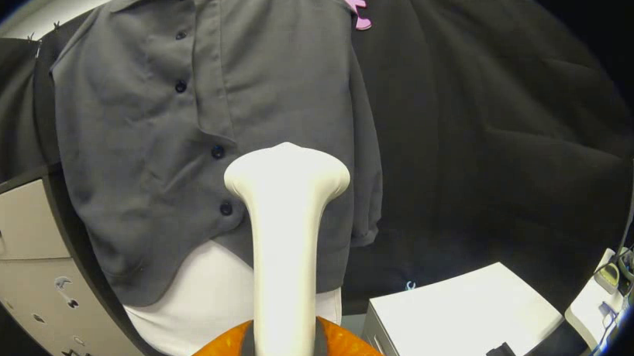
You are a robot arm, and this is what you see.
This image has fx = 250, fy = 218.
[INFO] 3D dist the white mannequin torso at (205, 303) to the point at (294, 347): 0.265 m
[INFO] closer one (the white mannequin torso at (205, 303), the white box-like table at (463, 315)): the white mannequin torso
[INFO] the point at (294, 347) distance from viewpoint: 0.093 m
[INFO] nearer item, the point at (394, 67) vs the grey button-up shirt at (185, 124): the grey button-up shirt at (185, 124)
